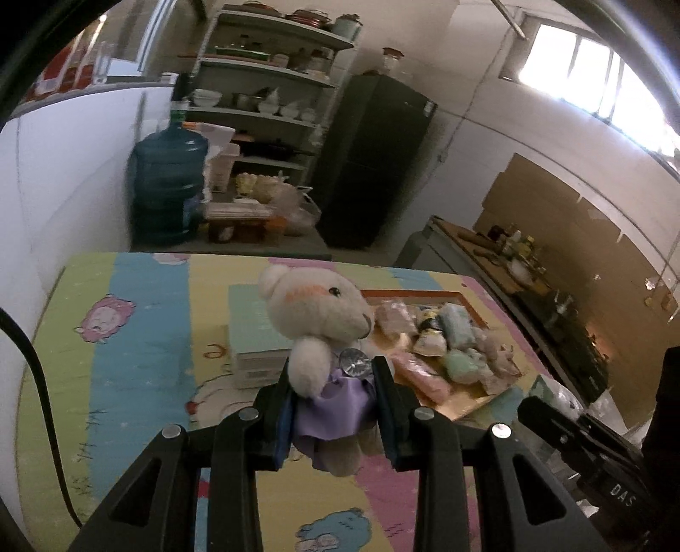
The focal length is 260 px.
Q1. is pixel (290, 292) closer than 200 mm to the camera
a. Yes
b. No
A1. a

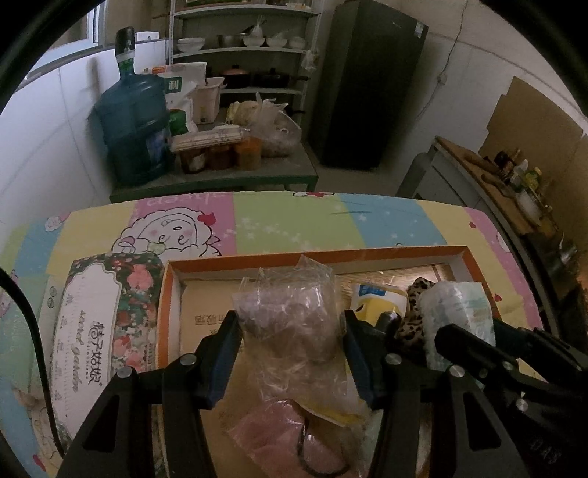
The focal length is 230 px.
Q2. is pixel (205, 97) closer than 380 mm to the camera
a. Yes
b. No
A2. b

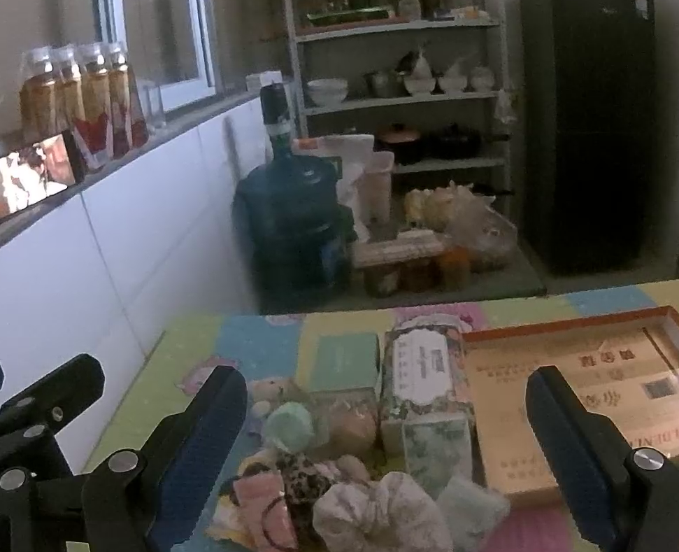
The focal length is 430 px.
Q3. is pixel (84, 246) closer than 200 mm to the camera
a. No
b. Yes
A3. a

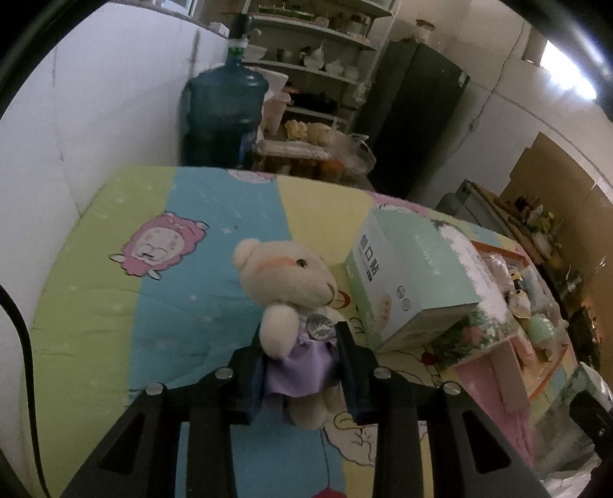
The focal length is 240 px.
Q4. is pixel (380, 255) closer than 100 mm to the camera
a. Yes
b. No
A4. b

